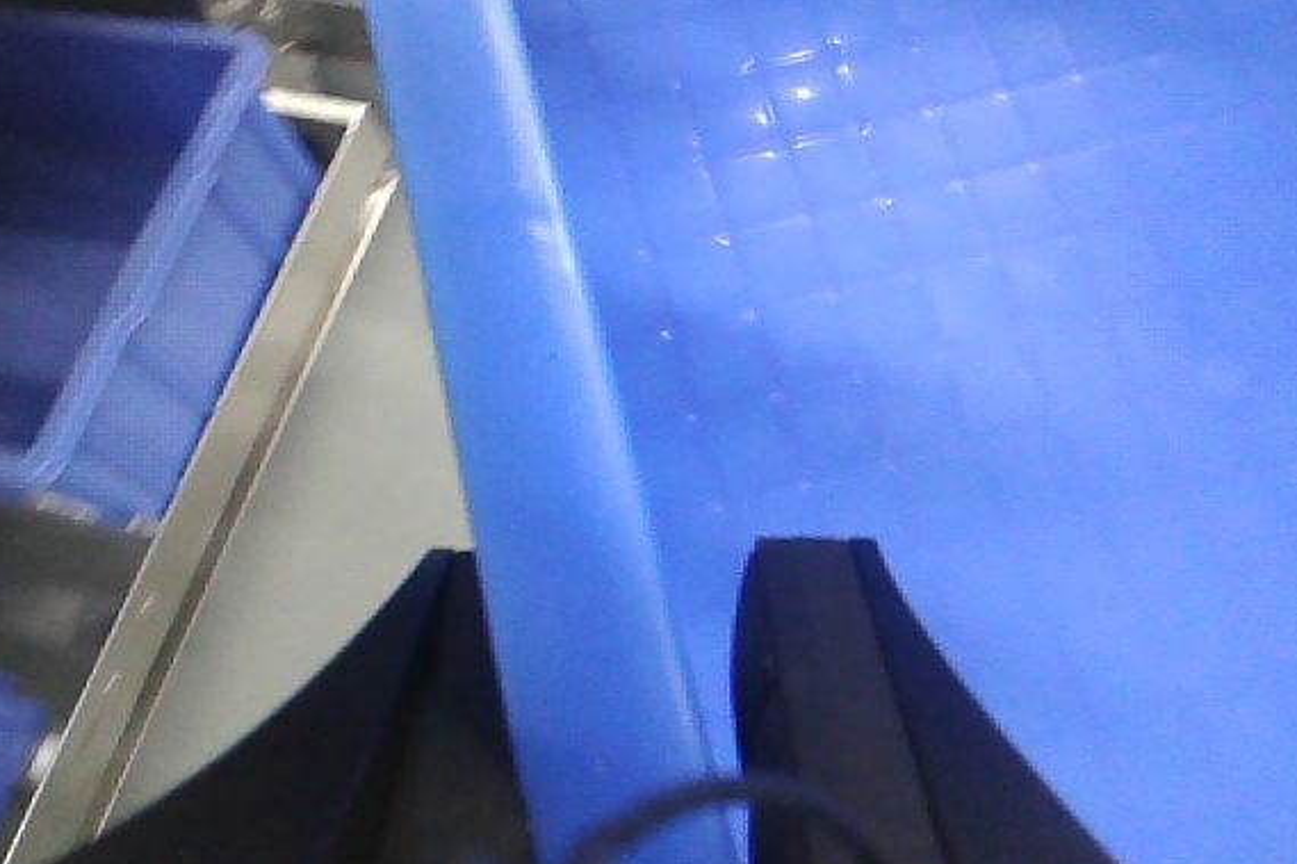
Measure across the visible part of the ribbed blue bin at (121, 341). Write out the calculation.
True size ≈ 38.7 cm
Edges: (121, 21), (121, 520)
Size in the image = 520 - 21 = 499 px
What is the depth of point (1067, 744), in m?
0.242
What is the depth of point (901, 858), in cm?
7.0
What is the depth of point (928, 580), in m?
0.253
